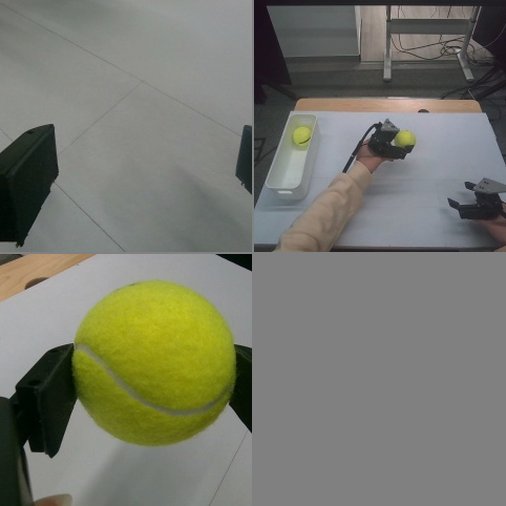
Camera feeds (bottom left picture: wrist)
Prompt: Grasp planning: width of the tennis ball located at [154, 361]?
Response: Approximately 2.6 in.

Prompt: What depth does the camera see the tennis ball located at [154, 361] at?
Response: Approximately 3.1 in.

